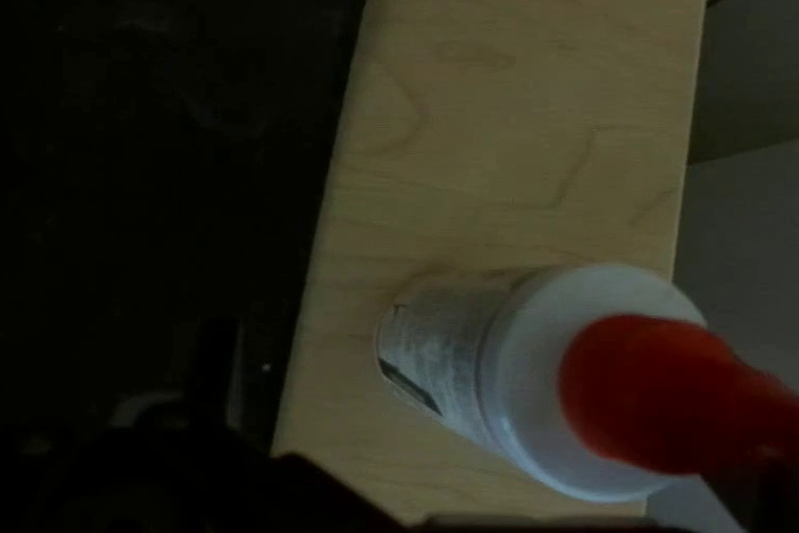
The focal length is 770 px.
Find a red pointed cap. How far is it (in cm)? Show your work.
Pixel: (675, 410)
Edge pixels: (700, 473), (726, 344)
Size in pixels = √((726 - 700)² + (473 - 344)²) = 132 px
Real size ≈ 1.9 cm
Distance from the camera = focal length × real size / size in pixels = 770 × 1.9 / 132 = 11.1 cm
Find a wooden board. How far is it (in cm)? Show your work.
Pixel: (512, 137)
Edge pixels: (325, 201), (673, 253)
Size in pixels = √((673 - 325)² + (253 - 201)²) = 352 px
Real size ≈ 11.1 cm
Distance from the camera = focal length × real size / size in pixels = 770 × 11.1 / 352 = 24.3 cm
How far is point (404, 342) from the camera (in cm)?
19.0
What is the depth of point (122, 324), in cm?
21.1
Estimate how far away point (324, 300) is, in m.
0.223
